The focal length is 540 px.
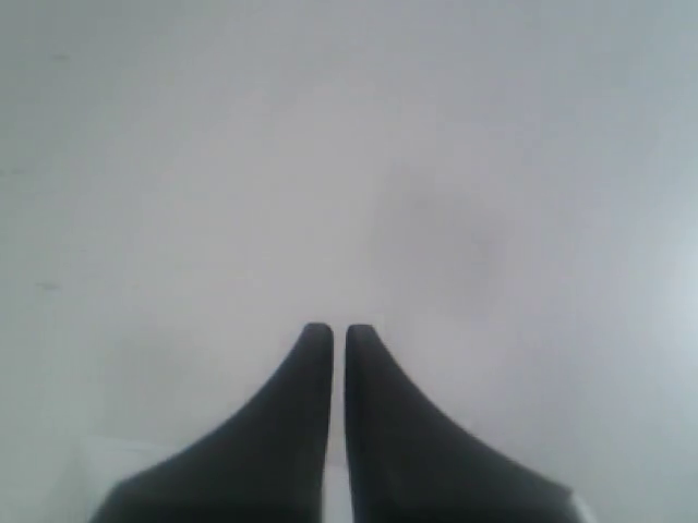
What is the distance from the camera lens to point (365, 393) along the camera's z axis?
0.085m

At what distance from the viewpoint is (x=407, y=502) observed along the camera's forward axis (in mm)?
50

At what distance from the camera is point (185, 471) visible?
61 millimetres

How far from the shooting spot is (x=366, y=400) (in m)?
0.083

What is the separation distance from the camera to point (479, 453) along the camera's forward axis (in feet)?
0.211

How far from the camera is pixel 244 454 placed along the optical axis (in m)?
0.065

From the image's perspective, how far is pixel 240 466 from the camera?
0.061 metres

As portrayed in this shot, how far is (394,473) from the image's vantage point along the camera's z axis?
2.30 inches

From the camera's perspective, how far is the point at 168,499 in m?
0.053
